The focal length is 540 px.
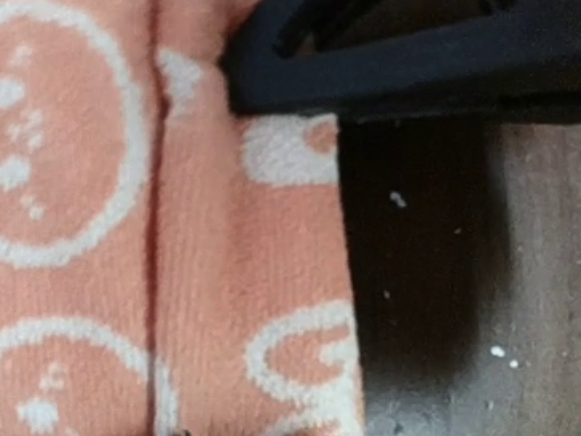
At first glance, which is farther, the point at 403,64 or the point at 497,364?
the point at 497,364

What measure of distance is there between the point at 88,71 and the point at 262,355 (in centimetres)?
7.0

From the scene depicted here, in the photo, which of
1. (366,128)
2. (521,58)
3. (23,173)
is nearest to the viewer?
(521,58)

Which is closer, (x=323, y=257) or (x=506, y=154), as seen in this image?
(x=323, y=257)

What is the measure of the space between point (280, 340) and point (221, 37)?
0.219ft

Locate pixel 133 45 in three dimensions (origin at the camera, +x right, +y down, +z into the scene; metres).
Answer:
(-0.035, -0.039, 0.113)

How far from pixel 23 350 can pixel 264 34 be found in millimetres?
81

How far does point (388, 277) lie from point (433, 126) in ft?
0.141

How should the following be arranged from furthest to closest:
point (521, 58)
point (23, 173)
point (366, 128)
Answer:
point (366, 128) > point (23, 173) > point (521, 58)

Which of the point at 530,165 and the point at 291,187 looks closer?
the point at 291,187

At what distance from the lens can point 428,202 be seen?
136 mm

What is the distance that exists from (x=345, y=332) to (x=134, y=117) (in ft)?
0.204

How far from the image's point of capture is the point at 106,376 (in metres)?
0.097

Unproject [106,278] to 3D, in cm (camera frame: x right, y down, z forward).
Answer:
(-3.6, 1.2, 10.2)

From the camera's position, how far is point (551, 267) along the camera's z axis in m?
0.147

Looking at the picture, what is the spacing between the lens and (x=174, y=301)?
0.333ft

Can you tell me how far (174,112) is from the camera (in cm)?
10.9

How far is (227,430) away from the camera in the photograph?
0.327 feet

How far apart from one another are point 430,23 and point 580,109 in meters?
0.060

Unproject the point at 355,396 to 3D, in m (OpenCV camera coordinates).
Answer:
(0.013, 0.036, 0.105)

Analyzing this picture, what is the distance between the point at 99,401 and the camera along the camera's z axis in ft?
0.315

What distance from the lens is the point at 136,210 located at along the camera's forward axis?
106 mm

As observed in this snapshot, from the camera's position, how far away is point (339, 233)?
0.354ft
